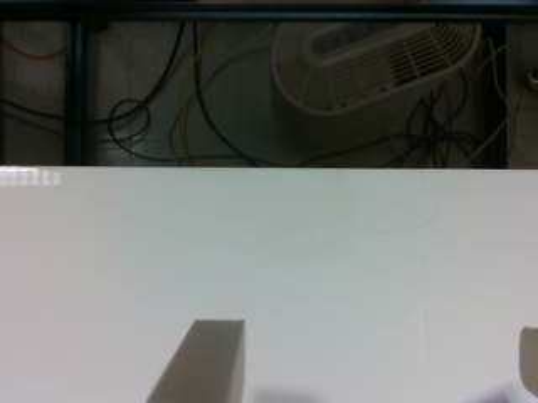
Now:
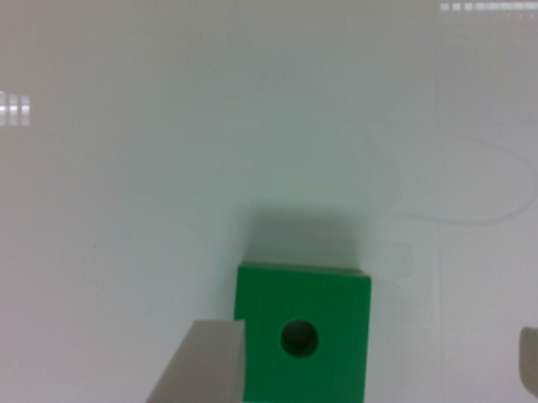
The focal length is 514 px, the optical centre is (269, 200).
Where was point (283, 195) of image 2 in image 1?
[275, 382]
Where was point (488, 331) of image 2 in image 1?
out of view
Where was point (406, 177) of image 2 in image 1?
[346, 372]
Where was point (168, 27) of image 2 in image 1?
[211, 285]
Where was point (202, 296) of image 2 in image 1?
out of view
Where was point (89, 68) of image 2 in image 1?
[166, 308]
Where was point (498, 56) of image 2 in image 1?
[398, 303]
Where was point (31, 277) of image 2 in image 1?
out of view
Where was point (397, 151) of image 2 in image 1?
[341, 358]
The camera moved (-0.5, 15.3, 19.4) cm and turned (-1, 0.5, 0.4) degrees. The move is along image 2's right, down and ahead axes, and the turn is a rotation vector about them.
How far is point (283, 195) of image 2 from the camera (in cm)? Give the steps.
Match in image 1: (275, 382)
Lens distortion: small
With the camera's turn undone = (275, 382) rotated by (1, -0.5, -0.4) degrees = (272, 372)
Shift in y = 372 - 195 = 177 px
Pixels from centre = 372 - 200 = 172 px
Depth = (focal length * move down - pixels from centre * move ahead) / shift = (514 * 15.3 - 172 * 19.4) / 177 = (7864.2 - 3336.8) / 177 = 4527.4 / 177 = 25.6 cm
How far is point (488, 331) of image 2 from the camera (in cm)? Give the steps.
Match in image 1: out of view, so can't triangulate
Depth by eye: about 25.6 cm
